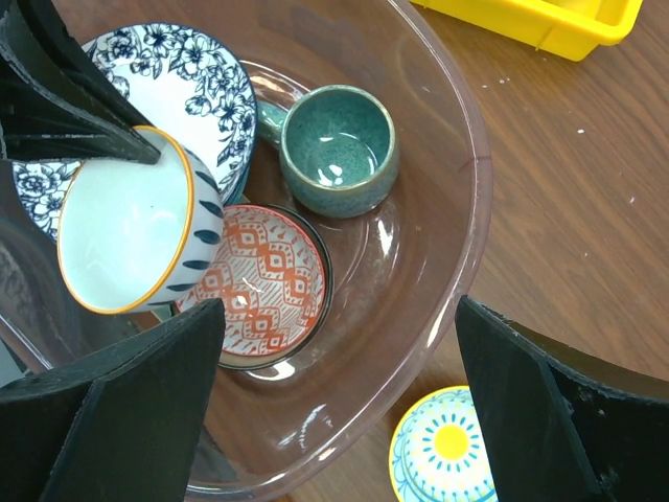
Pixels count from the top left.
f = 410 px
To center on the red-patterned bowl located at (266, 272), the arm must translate left.
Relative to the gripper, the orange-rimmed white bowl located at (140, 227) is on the left.
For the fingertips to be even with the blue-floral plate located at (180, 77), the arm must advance 10.9 inches.
